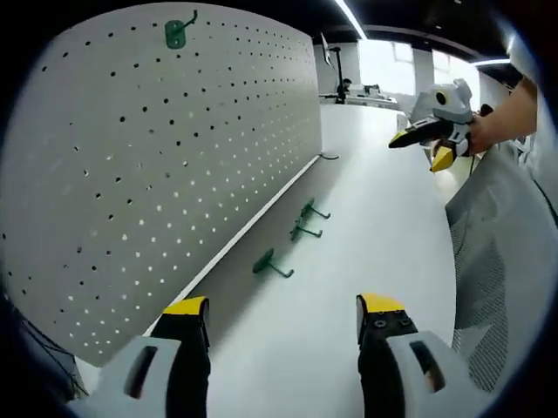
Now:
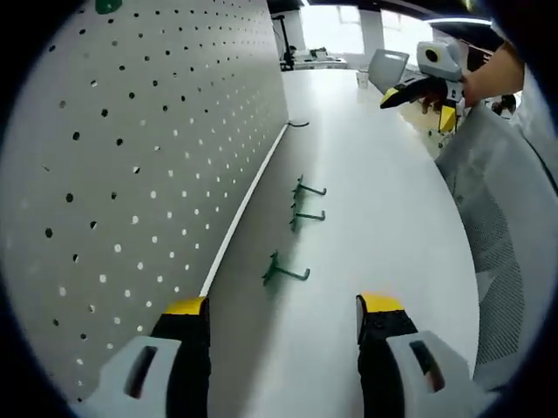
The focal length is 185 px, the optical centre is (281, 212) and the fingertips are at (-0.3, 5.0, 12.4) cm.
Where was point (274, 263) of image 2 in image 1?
[267, 258]
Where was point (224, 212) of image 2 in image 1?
[230, 223]
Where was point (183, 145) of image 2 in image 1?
[207, 163]
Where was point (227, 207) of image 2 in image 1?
[236, 219]
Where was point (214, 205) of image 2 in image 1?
[223, 216]
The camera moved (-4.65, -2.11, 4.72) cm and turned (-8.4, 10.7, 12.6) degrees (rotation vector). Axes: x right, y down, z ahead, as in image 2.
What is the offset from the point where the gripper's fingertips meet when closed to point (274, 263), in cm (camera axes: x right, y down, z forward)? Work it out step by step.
Match in image 1: (267, 258)
Lens distortion: small
Corrected for the turn = (267, 258) rotated by (8.4, -10.7, -12.6) degrees = (240, 237)
Parallax in x = 240 - 274 = -34 px
Pixels from centre = 240 - 281 = -41 px
Depth = (focal length × move right - pixels from centre × move ahead) / parallax = (185 × (-4.65) - (-41) × 4.72) / (-34) = (-860.25 - (-193.52)) / (-34) = -666.73 / (-34) = 19.6 cm
Right of the camera ≈ -0.8 cm
Down from the camera ≈ 5.6 cm
Offset = (right, down, depth) - fingertips = (-0.8, 5.6, 19.6) - (-0.3, 5.0, 12.4) = (-0.5, 0.6, 7.2) cm
Between the fingers? no
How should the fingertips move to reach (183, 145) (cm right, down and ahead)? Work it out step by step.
Match in image 1: (207, 163)
Lens distortion: too large to triangulate
Depth ≈ 14.5 cm
Right of the camera ≈ -9.0 cm
Down from the camera ≈ -6.2 cm
Offset = (right, down, depth) - fingertips = (-9.0, -6.2, 14.5) - (-0.3, 5.0, 12.4) = (-8.7, -11.2, 2.1) cm
Between the fingers? no
